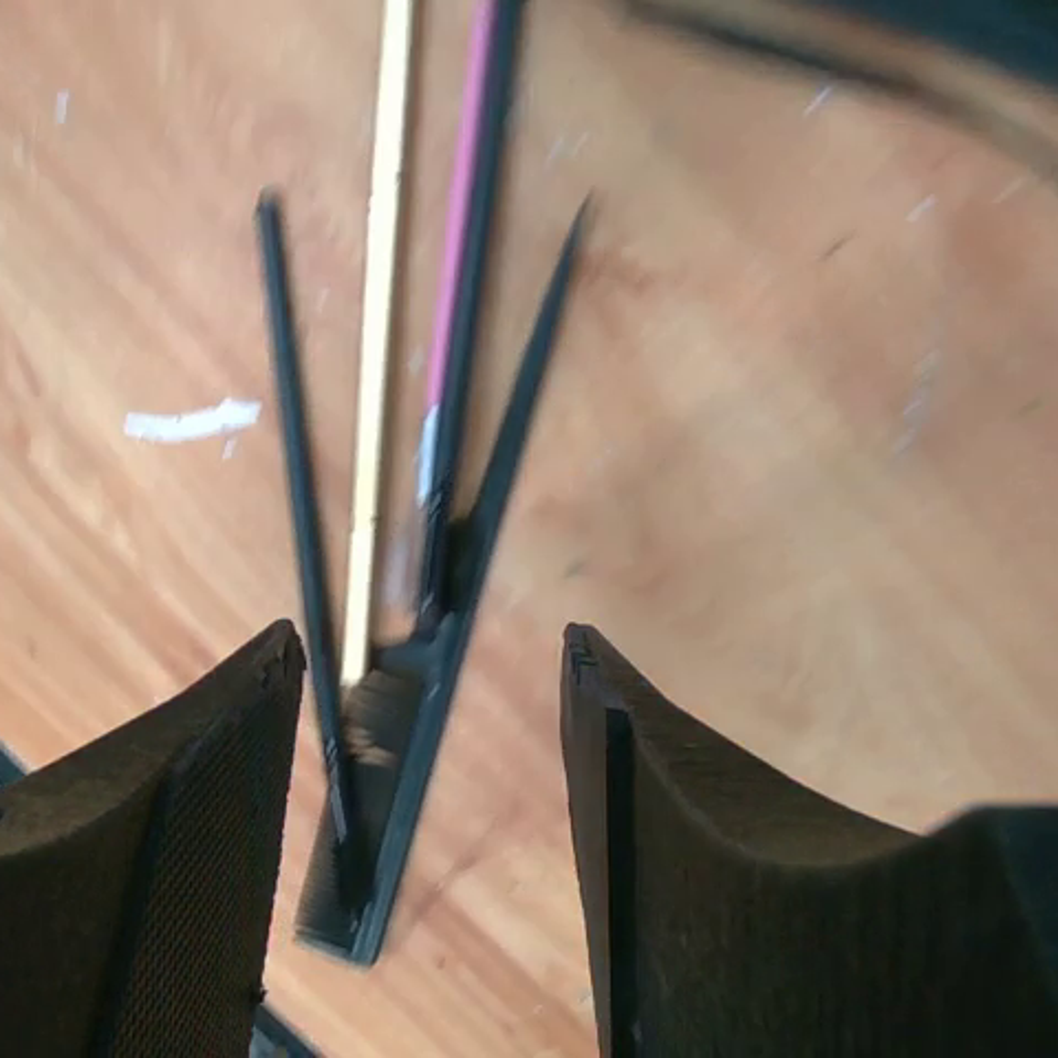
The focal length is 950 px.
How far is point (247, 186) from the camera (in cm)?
20.5
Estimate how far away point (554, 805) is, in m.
0.24
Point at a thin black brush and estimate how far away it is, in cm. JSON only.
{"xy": [307, 541], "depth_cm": 22.4}
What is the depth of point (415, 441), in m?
0.22
